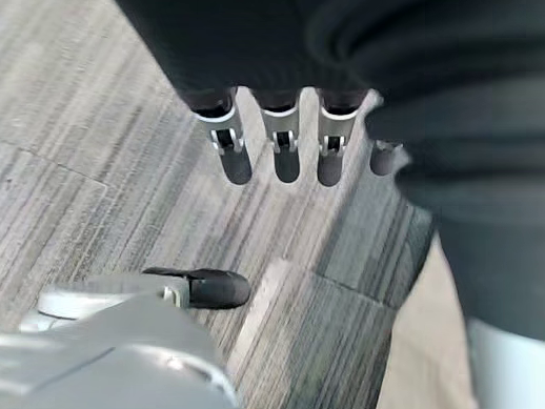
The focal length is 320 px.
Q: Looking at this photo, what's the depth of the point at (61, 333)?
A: It's about 7.3 inches away.
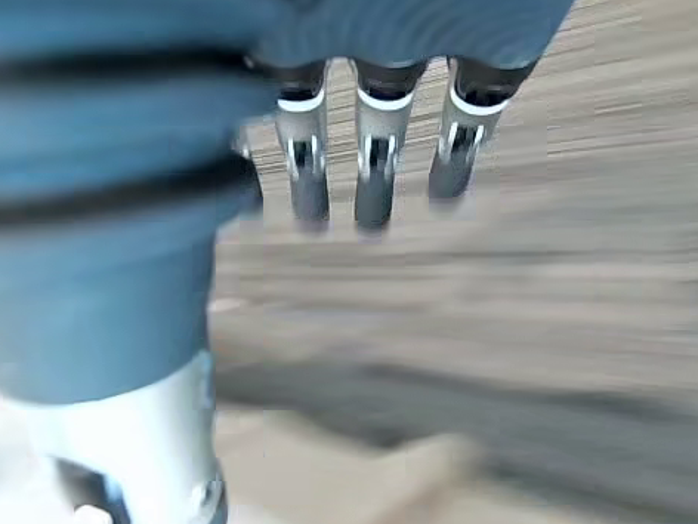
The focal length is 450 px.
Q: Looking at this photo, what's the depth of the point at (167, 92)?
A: It's about 2.2 inches away.
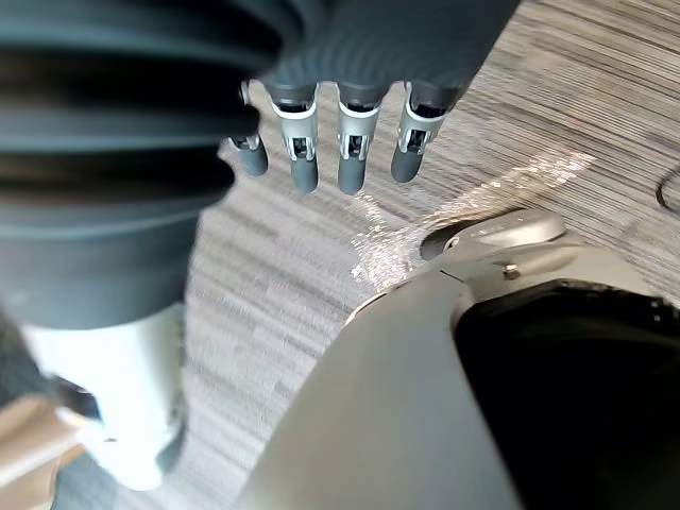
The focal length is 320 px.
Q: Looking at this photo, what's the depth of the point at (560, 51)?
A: It's about 19.6 inches away.
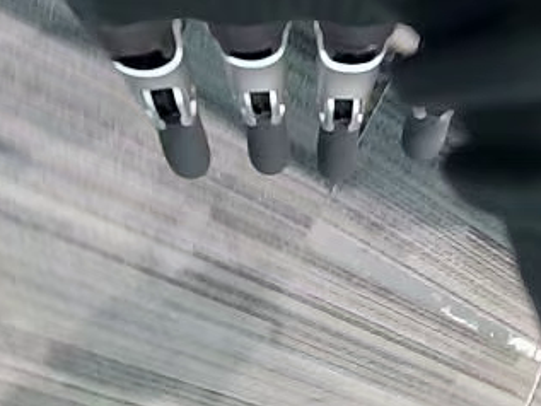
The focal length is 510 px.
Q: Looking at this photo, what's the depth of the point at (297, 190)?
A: It's about 23.4 inches away.
